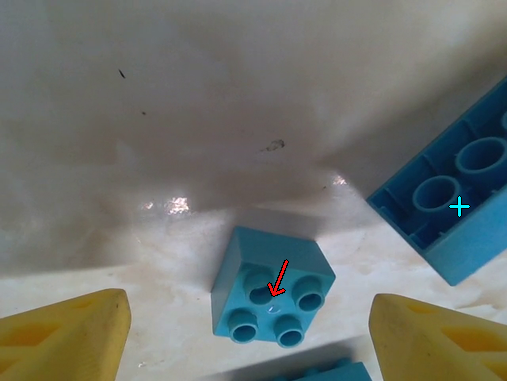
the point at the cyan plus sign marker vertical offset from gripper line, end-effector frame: Up: 3 cm.
